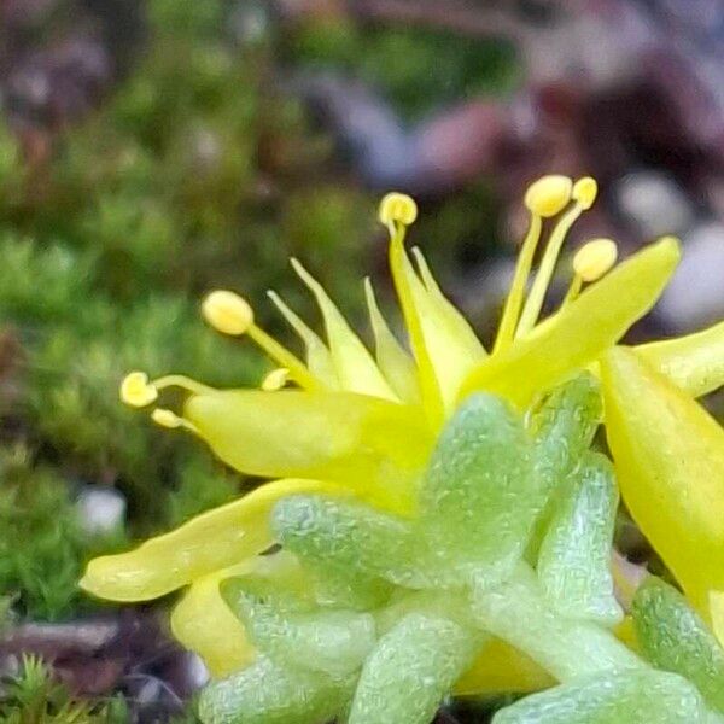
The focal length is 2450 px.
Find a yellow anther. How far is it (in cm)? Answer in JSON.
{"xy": [227, 313], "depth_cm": 4.6}
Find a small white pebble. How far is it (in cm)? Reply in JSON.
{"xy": [100, 509], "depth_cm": 5.5}
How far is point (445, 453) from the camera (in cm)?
4.1
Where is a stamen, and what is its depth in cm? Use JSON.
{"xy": [408, 305], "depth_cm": 4.6}
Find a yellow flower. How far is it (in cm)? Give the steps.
Pixel: (380, 398)
Opposite edges: (81, 582), (670, 239)
Span in pixels = √((670 − 81)² + (582 − 239)²) = 682 px
True span ≈ 1.2 cm
Distance from the camera = focal length × true span / span in pixels = 2450 × 1.2 / 682 = 4.3 cm
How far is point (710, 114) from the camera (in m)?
0.071
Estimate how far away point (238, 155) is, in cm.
6.7
